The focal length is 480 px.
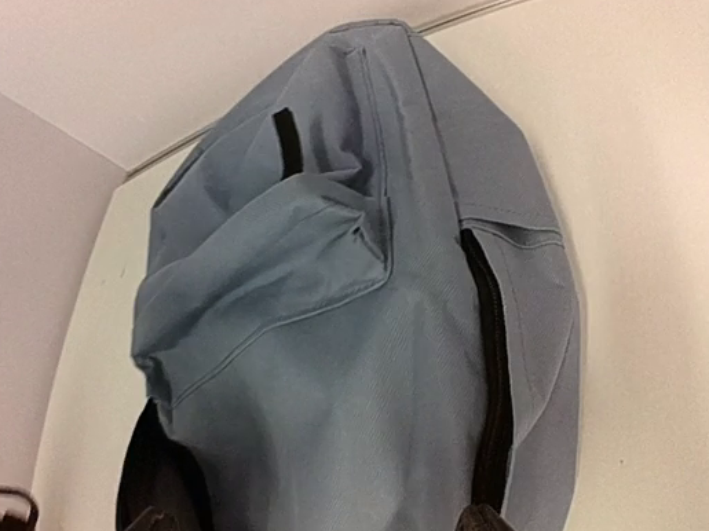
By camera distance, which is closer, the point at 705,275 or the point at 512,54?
the point at 705,275

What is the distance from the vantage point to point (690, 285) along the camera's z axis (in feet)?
0.720

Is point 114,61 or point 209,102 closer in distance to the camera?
point 114,61

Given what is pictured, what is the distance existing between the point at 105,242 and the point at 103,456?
371 mm

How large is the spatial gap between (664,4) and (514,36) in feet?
0.459

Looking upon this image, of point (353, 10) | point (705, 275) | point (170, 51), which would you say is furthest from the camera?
point (170, 51)

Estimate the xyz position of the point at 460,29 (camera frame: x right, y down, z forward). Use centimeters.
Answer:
(10.6, -23.2, 42.1)

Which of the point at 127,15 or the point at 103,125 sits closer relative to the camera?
the point at 127,15

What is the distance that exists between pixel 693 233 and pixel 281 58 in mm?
496

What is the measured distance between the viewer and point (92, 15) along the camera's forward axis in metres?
0.486

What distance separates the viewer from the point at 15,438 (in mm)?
565

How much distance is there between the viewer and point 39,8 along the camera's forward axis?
1.524 feet

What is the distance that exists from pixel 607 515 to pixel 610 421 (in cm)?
4.9

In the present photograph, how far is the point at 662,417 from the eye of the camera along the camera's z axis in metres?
0.201

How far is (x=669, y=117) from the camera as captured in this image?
263 millimetres

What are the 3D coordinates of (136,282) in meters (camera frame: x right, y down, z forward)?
(-0.282, 0.020, 0.571)

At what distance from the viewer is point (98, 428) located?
49.2cm

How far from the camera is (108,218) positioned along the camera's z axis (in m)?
0.740

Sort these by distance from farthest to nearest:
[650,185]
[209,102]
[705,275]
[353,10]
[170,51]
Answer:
[209,102] → [170,51] → [353,10] → [650,185] → [705,275]

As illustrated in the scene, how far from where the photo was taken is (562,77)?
12.89 inches

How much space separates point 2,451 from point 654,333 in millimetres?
804

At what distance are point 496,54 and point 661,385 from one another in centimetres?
30.1

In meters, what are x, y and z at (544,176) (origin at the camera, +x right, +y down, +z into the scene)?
(0.129, -0.061, 0.302)
